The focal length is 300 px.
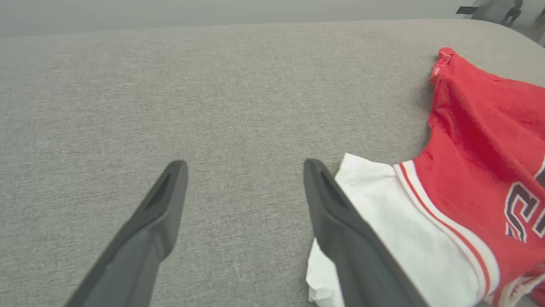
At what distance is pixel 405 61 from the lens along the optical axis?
0.397 meters

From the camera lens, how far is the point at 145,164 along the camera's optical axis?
21.9 cm

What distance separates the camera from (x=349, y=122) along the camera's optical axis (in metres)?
0.293

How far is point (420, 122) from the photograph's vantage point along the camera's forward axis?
0.315 metres

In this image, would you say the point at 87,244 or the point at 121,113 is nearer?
the point at 87,244

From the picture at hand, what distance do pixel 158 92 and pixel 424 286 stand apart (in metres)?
0.257

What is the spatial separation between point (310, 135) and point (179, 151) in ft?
0.383

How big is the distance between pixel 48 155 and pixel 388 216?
0.858ft

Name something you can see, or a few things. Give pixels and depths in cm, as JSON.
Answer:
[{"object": "garment", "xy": [481, 141], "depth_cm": 29.0}]

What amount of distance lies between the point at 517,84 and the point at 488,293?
0.976 feet

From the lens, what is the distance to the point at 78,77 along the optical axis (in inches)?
10.48

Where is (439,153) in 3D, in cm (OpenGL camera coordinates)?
(14.4, 0.0, -27.5)

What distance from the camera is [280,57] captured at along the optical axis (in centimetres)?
34.8

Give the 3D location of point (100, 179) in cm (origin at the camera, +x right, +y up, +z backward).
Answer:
(-12.6, -1.9, -20.2)

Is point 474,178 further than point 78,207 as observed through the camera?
Yes

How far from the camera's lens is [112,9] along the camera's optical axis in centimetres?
51.9

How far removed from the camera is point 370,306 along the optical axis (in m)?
0.065

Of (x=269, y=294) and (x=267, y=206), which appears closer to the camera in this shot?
(x=269, y=294)
